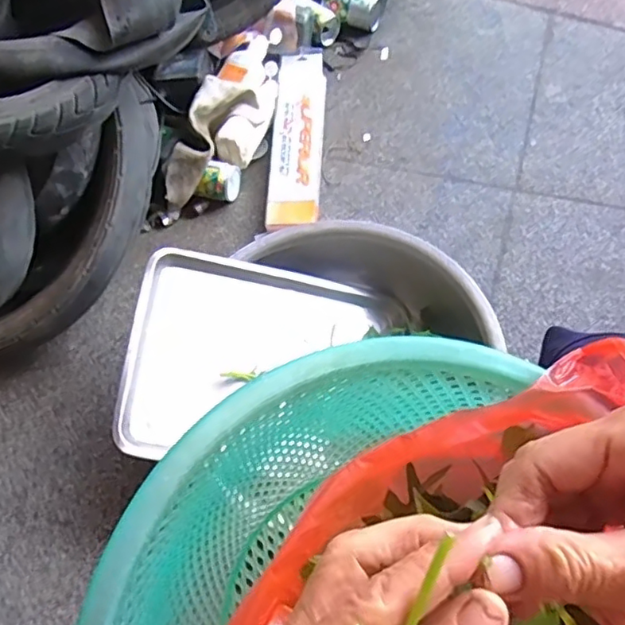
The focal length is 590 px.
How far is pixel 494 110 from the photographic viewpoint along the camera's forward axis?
1063mm

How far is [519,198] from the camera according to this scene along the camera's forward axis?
97.8cm

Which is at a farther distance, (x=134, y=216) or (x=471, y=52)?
(x=471, y=52)

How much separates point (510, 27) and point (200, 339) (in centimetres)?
87.7

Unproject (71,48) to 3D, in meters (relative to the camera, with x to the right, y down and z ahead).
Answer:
(-0.276, -0.301, 0.669)

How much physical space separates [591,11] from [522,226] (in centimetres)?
51.7

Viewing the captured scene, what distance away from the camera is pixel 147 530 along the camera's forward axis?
0.964ft

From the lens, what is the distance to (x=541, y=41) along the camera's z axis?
3.657 feet

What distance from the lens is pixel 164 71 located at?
3.212ft

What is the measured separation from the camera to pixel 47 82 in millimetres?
674

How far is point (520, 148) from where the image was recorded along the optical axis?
1022 millimetres

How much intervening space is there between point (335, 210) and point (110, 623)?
0.793 m

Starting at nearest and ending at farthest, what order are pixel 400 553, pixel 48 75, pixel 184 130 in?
pixel 400 553
pixel 48 75
pixel 184 130

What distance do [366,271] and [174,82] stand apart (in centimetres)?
46.0

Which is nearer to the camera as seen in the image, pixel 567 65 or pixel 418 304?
pixel 418 304

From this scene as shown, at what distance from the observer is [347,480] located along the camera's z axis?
0.311 meters

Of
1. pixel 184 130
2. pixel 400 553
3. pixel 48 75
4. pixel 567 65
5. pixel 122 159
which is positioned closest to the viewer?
pixel 400 553

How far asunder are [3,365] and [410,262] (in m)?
0.632

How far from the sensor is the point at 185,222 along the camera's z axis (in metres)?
1.000

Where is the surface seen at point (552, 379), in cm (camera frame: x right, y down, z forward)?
(13.3, 3.7, 32.4)

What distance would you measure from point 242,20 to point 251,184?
0.897 ft

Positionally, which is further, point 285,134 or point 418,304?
point 285,134

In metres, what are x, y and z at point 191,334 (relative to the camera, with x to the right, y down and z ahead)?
(-0.156, 0.028, 0.753)
